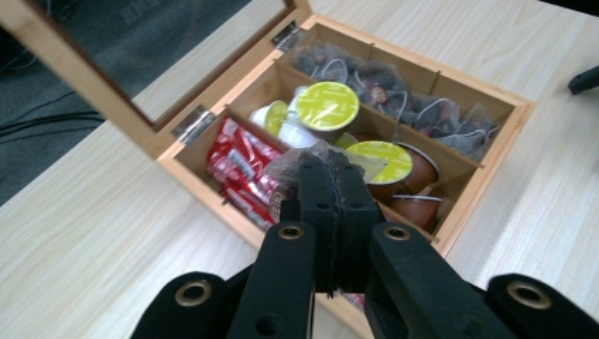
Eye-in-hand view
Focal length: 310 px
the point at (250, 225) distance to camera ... 9 inches
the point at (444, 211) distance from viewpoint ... 11 inches
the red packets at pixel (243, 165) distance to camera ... 10 inches
